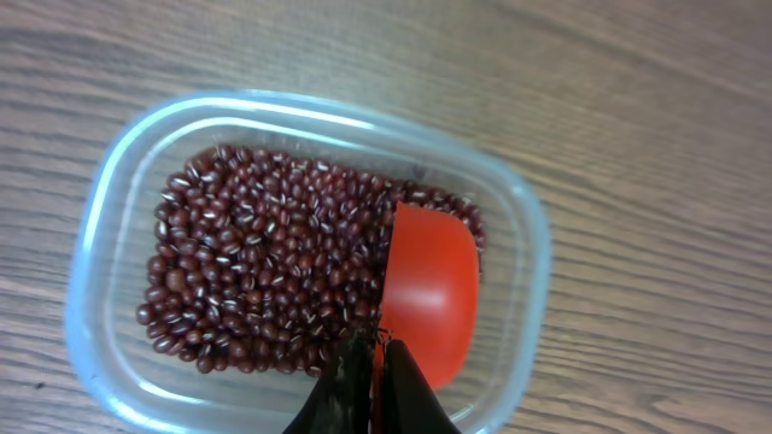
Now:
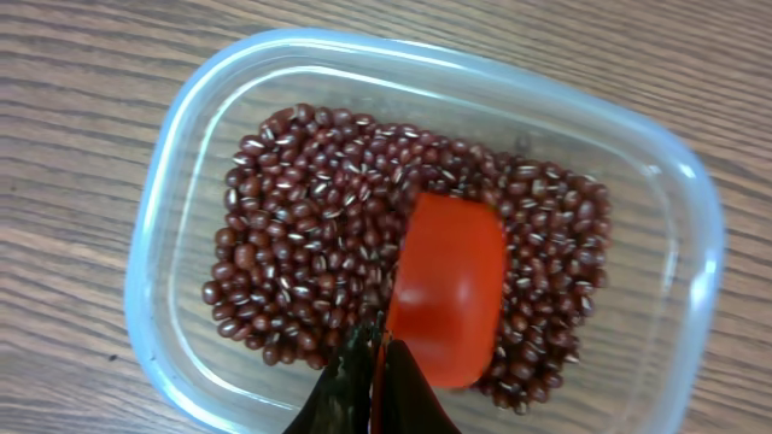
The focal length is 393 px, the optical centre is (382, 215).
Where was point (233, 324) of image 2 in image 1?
[168, 340]
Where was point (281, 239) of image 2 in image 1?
[209, 262]
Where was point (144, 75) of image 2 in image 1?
[64, 111]
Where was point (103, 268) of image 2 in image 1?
[25, 298]
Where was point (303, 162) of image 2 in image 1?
[227, 193]
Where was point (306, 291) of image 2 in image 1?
[235, 305]
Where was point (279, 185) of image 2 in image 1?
[205, 215]
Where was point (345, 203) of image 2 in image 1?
[268, 228]
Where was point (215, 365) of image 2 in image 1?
[149, 381]
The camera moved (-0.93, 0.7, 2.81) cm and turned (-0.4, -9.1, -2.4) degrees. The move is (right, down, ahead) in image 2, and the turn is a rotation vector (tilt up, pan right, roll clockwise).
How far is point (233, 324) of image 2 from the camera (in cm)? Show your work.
In image 1: (168, 340)
Lens distortion: small
With the camera's turn undone = (168, 340) rotated by (0.4, 9.1, 2.4) degrees = (239, 321)
Parallax in x = 239 − 233 = 6 px, too small to triangulate
Depth by eye ≈ 14.0 cm
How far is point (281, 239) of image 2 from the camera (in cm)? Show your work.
In image 1: (209, 262)
Lens distortion: small
With the camera's turn undone = (209, 262) rotated by (0.4, 9.1, 2.4) degrees = (278, 251)
Parallax in y = 251 − 239 = 12 px
Pixels from centre = 251 − 215 = 36 px
Depth = (focal length × move down − pixels from centre × move ahead) ÷ parallax = (393 × 0.7 − 36 × 2.81) ÷ 12 = (275.1 − 101.16) ÷ 12 = 173.94 ÷ 12 = 14.5 cm
